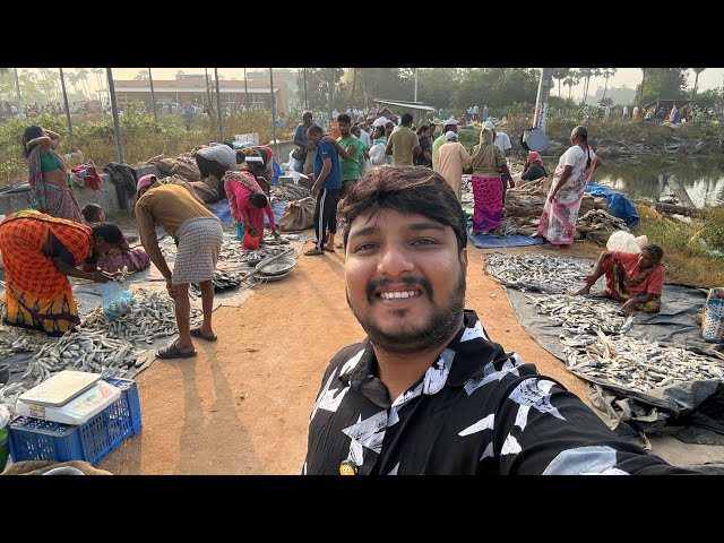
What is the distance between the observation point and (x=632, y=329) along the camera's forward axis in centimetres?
536

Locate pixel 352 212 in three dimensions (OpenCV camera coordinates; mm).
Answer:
(-30, -188, 1502)

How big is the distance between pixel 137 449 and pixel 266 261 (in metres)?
3.88

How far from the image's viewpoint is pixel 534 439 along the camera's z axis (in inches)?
41.9

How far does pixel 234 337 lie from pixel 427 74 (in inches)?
1880

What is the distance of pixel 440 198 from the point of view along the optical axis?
143 cm

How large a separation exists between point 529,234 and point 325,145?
15.0 feet

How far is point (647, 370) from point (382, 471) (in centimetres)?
411

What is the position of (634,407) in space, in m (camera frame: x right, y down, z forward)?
(2.20, 1.10, 3.83)

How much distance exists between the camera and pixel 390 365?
1454 mm

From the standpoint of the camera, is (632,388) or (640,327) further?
(640,327)

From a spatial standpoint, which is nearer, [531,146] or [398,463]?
[398,463]

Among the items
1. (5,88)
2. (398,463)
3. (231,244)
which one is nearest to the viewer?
(398,463)

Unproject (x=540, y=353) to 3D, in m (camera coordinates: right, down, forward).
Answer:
(1.86, 0.86, 4.96)

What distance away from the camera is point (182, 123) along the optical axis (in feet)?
76.3

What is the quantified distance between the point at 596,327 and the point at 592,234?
4274 millimetres

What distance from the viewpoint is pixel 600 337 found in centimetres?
505

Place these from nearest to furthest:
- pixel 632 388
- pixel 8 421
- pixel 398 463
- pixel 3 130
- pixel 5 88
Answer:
pixel 398 463
pixel 8 421
pixel 632 388
pixel 3 130
pixel 5 88

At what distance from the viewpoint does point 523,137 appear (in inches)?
449

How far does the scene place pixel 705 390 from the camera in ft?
12.5

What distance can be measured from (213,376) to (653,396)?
381 cm

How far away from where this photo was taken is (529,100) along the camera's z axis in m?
41.7
